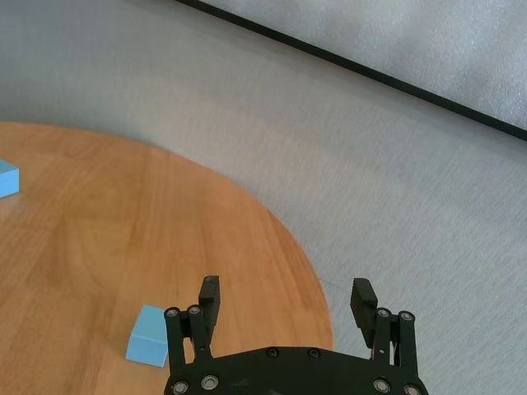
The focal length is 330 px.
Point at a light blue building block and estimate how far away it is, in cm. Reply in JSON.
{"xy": [146, 341], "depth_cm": 24.0}
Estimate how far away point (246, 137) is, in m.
0.545
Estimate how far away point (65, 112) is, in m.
0.624
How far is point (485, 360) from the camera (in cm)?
57.7
